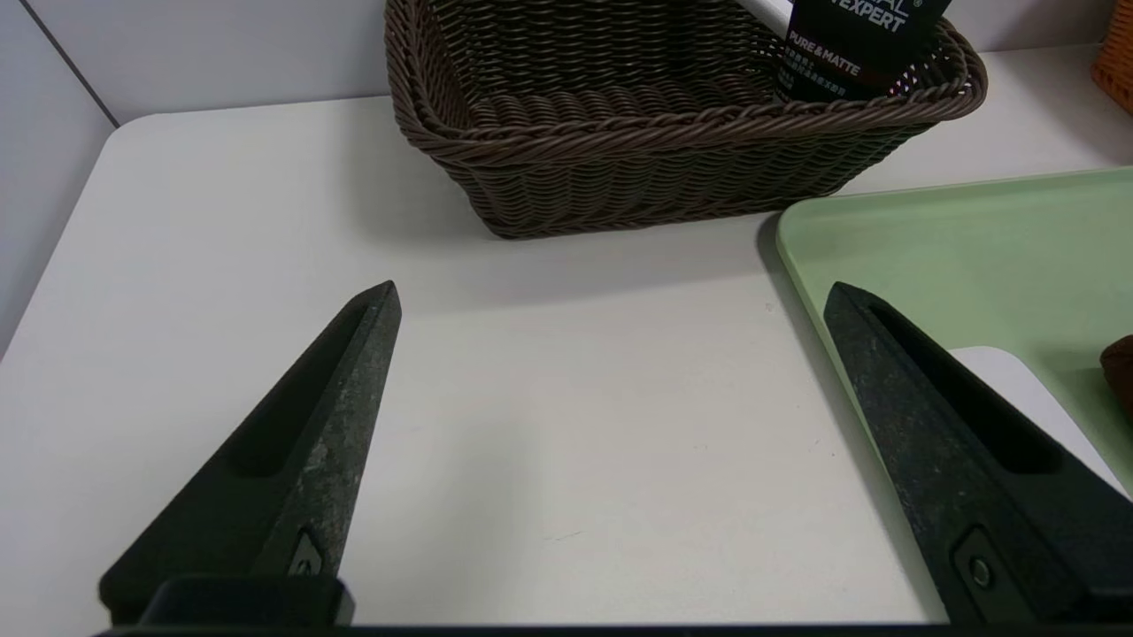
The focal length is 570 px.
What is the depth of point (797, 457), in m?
0.27
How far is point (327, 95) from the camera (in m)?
0.42
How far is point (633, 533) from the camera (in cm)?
24.8
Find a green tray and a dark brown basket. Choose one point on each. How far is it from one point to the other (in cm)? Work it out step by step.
Green tray: at (997, 259), depth ~ 33.6 cm
Dark brown basket: at (584, 104), depth ~ 40.6 cm
Difference in the image plane ~ 26.9 cm
Depth difference = 40.6 - 33.6 = 7.0 cm
Total distance = sqrt(difference in the image plane**2 + depth difference**2) = sqrt(26.9**2 + 7.0**2) = 27.8 cm
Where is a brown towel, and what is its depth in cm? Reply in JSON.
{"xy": [1119, 352], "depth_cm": 27.5}
